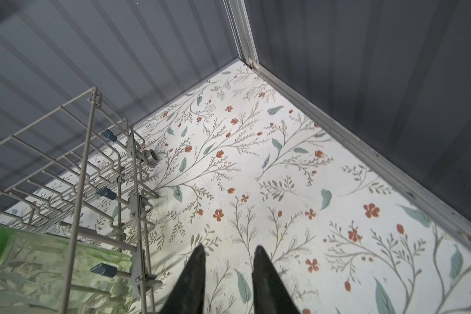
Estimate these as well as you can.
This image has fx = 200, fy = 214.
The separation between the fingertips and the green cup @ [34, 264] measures two hundred twenty-five millimetres.
